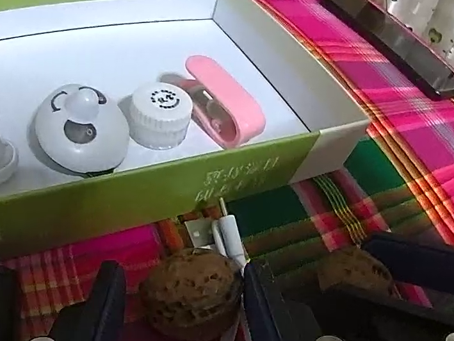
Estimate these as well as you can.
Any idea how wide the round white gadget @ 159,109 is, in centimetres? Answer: 2.6 centimetres
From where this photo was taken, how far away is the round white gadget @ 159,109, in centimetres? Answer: 16.7 centimetres
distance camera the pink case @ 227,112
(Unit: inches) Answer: 6.8 inches
